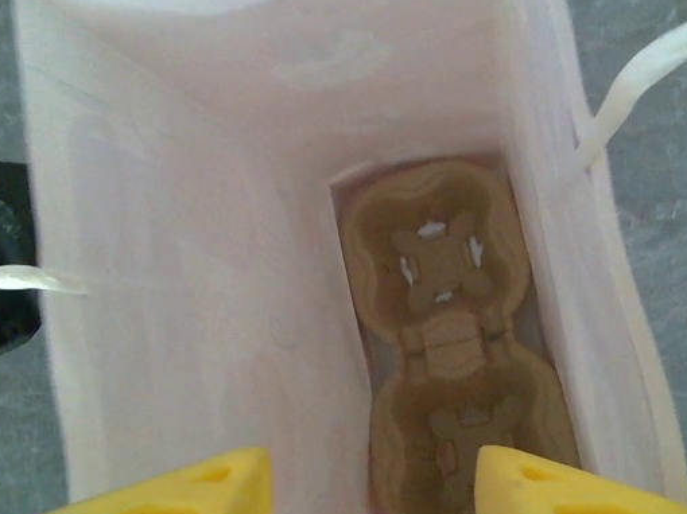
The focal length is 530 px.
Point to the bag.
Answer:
[208, 291]

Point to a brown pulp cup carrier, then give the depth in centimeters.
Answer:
(449, 358), 29.6 centimeters

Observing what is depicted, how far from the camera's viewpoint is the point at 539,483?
0.238 feet

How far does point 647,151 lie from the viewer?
1.060 ft

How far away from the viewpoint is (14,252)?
184 mm

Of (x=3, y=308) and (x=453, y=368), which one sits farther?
(x=453, y=368)

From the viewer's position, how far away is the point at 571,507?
0.067 meters

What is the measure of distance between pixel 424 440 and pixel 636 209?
0.196 meters

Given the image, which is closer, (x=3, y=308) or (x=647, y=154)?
(x=3, y=308)

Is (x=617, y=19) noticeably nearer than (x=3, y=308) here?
No

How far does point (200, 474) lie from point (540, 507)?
0.049 meters

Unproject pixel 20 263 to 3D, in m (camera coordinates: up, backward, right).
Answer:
(-0.002, -0.183, -0.109)

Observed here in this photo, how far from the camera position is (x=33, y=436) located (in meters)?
0.427

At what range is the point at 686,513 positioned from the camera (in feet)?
0.208

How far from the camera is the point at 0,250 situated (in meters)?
0.185

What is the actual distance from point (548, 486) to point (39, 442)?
1.508 ft

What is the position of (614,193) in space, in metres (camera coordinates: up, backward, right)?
(0.041, -0.325, 0.173)

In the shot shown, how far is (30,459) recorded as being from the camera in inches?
16.78

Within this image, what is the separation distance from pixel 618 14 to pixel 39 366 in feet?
1.638
